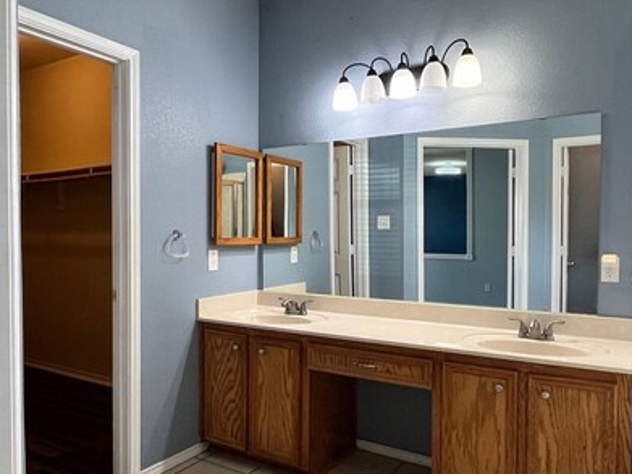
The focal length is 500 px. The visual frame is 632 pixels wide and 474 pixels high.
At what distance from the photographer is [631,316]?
86.4 inches

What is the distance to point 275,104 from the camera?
10.5ft

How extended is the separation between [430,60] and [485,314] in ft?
4.34

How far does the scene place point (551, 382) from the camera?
73.6 inches

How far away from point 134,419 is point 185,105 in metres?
1.66

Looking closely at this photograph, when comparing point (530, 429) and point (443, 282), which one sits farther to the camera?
point (443, 282)

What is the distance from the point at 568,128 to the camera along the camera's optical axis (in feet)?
7.64

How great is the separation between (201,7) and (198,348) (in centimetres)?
193

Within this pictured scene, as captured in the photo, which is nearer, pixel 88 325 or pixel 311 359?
pixel 311 359

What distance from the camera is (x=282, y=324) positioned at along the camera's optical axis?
2.70 meters

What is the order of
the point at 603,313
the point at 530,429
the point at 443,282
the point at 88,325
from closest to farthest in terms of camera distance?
the point at 530,429, the point at 603,313, the point at 443,282, the point at 88,325

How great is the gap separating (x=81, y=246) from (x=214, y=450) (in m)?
2.17

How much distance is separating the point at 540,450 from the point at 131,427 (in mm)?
1853

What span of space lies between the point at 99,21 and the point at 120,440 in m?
2.00

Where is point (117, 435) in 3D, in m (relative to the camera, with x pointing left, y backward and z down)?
(0.99, -2.44, 0.99)

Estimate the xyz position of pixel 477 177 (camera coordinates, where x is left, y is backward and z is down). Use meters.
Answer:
(-0.83, -2.59, -0.31)

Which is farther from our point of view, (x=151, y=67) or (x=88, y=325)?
(x=88, y=325)

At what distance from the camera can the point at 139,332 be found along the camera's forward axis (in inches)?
96.9

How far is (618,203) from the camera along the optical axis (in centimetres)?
221

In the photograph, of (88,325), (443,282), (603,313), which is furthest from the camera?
(88,325)

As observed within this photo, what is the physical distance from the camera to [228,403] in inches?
107

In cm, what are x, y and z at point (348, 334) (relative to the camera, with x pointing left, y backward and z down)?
(-15, -235, 46)

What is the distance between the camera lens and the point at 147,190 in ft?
8.20
